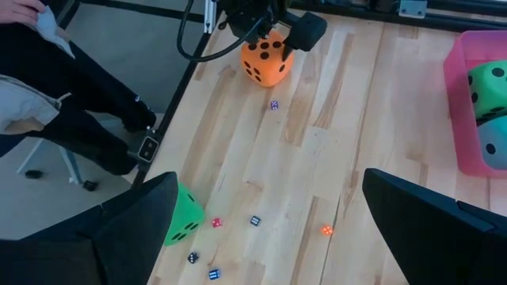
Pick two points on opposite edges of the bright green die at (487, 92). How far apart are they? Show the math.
Actual size ≈ 9.2 cm
Edge pixels: (487, 62), (487, 120)
Size in the image = 120 − 62 = 58 px
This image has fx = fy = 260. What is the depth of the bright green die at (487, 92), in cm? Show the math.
Distance = focal length × actual size ÷ size in the image = 260 × 9.2 ÷ 58 = 41.2 cm
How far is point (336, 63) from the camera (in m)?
0.54
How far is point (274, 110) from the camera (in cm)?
52.2
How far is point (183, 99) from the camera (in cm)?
56.1
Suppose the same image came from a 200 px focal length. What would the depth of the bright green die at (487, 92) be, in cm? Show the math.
Distance = focal length × actual size ÷ size in the image = 200 × 9.2 ÷ 58 = 31.7 cm
